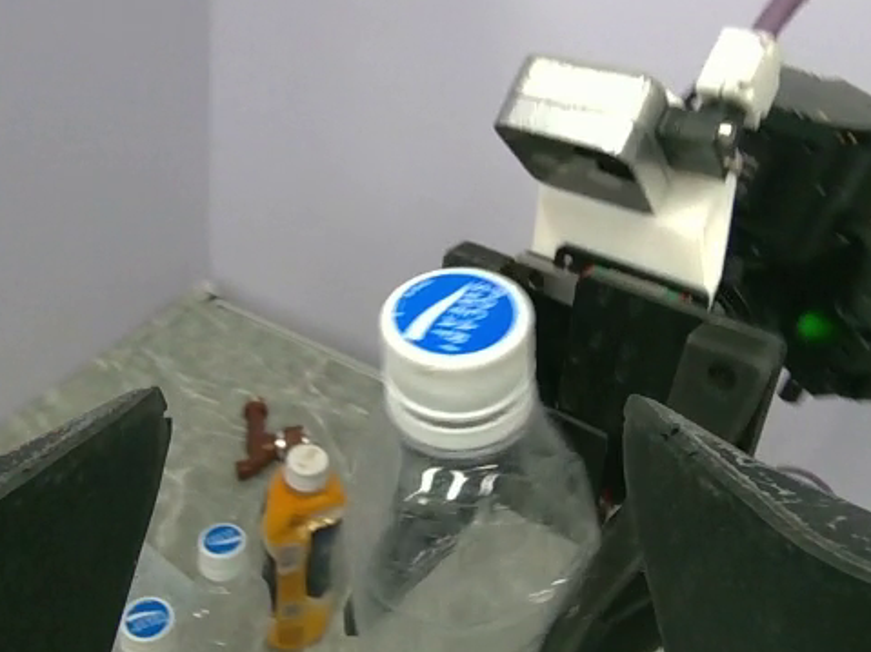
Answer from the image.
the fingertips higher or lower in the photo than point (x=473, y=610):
higher
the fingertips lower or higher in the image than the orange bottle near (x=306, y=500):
higher
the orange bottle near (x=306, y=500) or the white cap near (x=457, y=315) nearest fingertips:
the white cap
